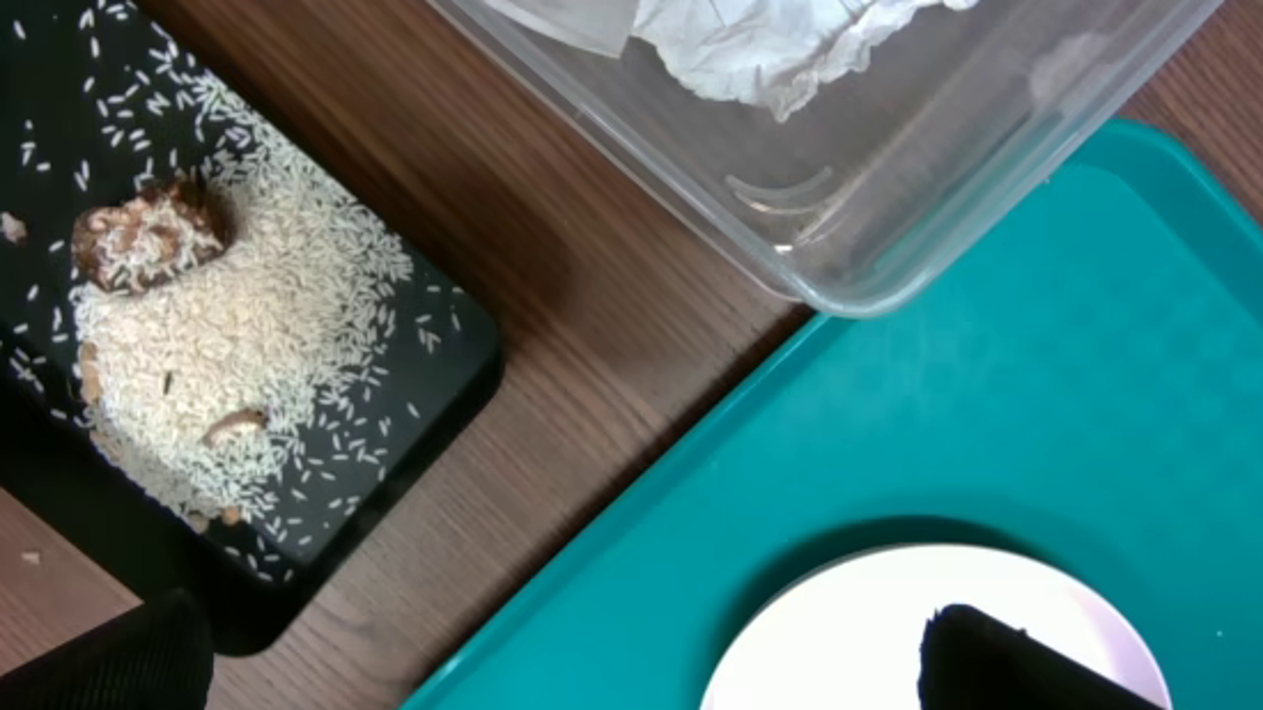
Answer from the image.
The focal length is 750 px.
Does the width of the small brown food scrap at 145,240 exceed 79 millimeters? Answer yes or no. No.
Estimate the actual length of the small brown food scrap at 145,240. [mm] Tell me briefly. Around 62 millimeters, longest side.
